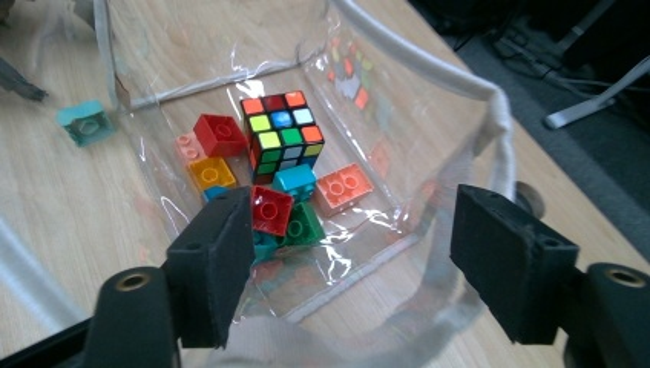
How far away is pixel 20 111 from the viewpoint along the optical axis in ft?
0.943

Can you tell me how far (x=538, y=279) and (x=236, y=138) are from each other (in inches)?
10.10

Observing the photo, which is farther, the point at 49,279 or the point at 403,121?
the point at 403,121

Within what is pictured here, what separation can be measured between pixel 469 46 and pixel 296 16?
4.843 ft

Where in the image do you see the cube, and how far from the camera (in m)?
(281, 134), 0.268 m

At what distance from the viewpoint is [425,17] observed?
1.616 m

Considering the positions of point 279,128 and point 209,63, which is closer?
point 279,128

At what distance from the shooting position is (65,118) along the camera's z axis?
0.260m

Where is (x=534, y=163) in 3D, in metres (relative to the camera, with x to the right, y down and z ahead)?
(0.257, -0.026, 0.407)

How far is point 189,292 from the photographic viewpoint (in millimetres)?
65

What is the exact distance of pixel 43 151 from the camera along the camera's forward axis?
27.6 cm

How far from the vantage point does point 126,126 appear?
0.303 meters

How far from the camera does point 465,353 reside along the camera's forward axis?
278 mm

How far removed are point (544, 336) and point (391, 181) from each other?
0.914 feet

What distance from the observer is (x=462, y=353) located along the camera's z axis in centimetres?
27.8

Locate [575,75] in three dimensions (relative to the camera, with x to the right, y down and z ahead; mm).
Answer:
(1279, -552, 1686)

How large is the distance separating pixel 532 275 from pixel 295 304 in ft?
0.729

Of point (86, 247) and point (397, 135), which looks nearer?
point (86, 247)

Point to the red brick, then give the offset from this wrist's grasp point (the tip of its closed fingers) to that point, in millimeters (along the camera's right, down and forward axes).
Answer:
[272, 209], offset (-49, 12, 140)
